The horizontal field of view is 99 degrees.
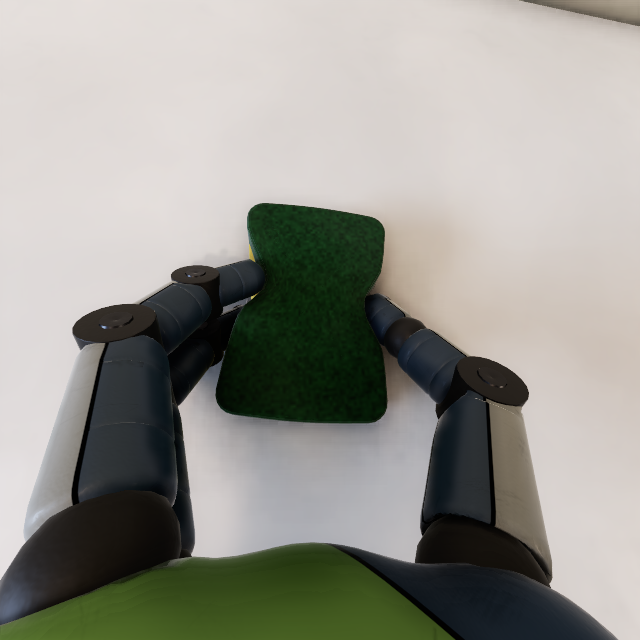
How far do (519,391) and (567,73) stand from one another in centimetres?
31.8

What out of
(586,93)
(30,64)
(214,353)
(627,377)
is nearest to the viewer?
(214,353)

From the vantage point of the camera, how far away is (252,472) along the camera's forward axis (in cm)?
12.1

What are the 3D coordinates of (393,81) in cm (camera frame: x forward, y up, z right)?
(20.5, 18.2, 5.6)

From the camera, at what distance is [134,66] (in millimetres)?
184

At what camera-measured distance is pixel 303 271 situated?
11.7 centimetres

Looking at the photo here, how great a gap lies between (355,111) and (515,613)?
0.244 metres

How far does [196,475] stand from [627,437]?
0.218 metres

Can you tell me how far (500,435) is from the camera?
0.063m

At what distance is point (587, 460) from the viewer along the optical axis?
0.137 metres

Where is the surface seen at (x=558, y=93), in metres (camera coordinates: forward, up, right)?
(0.221, 0.186, 0.196)

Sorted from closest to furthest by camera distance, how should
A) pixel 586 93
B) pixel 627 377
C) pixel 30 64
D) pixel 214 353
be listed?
pixel 214 353 < pixel 627 377 < pixel 30 64 < pixel 586 93

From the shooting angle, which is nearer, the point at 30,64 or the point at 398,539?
the point at 398,539

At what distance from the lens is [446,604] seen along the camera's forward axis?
0.030 metres

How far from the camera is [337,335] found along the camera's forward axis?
0.110 metres

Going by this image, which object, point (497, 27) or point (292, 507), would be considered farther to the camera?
point (497, 27)

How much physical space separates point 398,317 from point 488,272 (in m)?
0.093

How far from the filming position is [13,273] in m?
0.136

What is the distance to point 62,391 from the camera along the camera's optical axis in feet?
0.402

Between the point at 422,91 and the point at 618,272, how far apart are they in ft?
0.612

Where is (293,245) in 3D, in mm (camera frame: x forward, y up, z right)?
(120, 33, -12)

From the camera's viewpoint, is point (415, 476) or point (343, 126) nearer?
point (415, 476)
